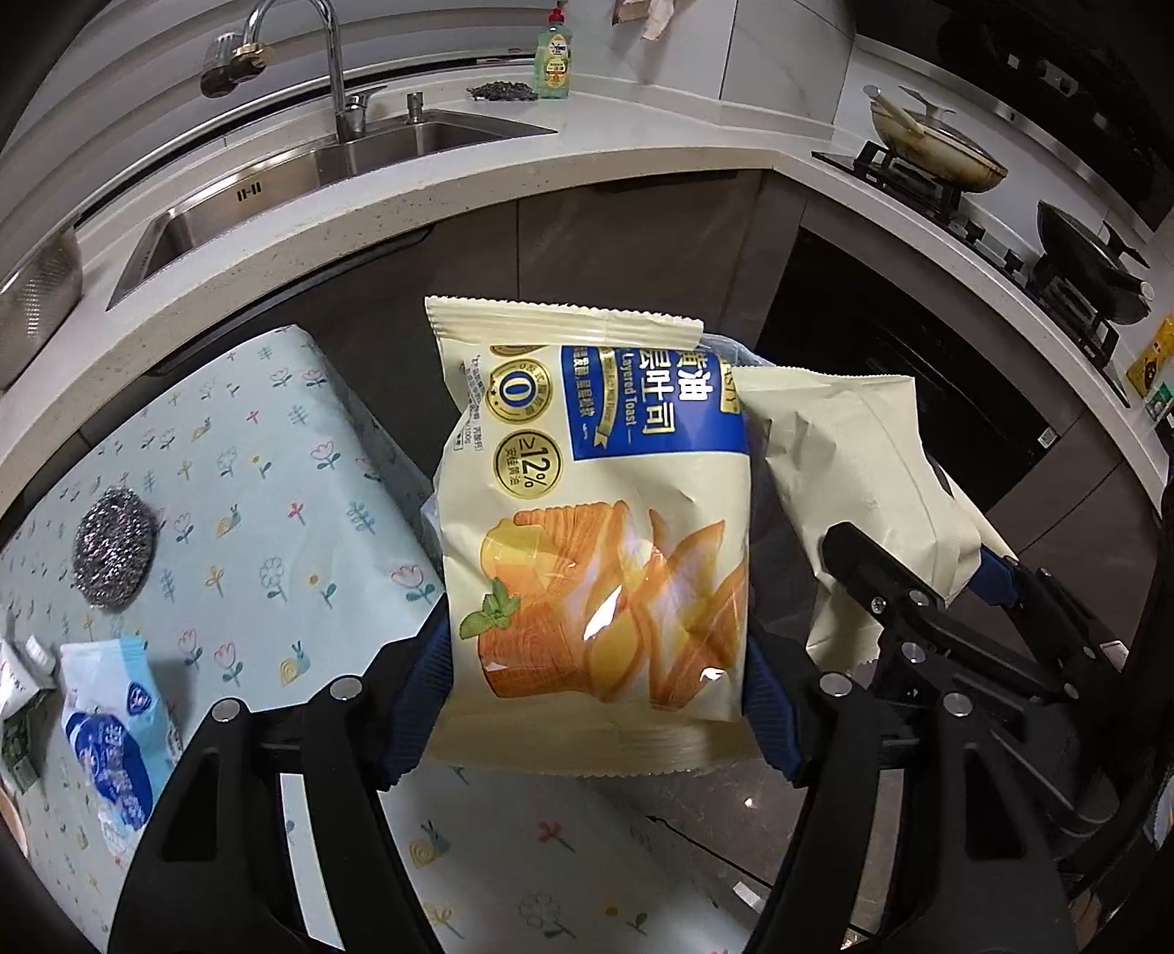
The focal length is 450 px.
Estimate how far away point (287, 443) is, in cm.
22.8
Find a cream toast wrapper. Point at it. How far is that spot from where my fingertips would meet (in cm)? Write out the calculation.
Where the fingertips would meet: at (587, 594), depth ≈ 13.1 cm
Cream toast wrapper: at (593, 478), depth ≈ 9.6 cm
Ahead = object depth - fingertip depth = 9.6 - 13.1 = -3.5 cm
Right of the fingertips ≈ 0.1 cm
Down from the fingertips ≈ -3.4 cm
Straight-line distance = √(ahead² + right² + down²) = √((-3.5)² + 0.1² + (-3.4)²) = 4.9 cm
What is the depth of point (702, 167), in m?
0.515
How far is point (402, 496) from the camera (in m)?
0.240
